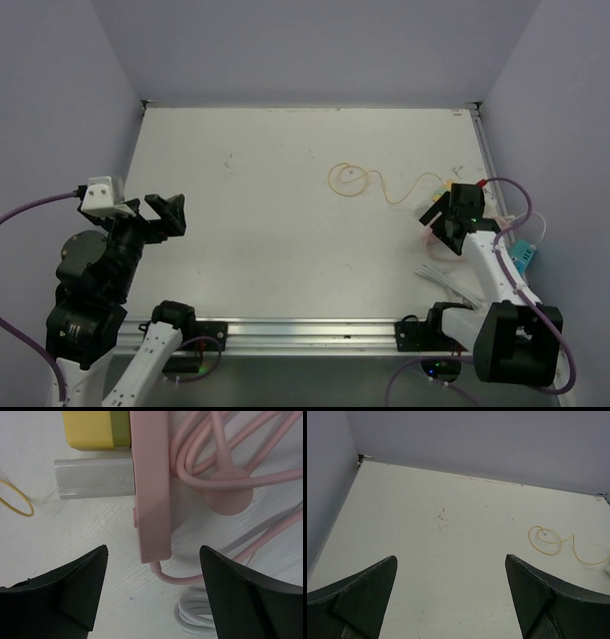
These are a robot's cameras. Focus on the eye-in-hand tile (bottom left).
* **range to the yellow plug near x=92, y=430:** 12 centimetres
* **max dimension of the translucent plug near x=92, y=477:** 5 centimetres
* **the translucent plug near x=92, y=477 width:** 3 centimetres
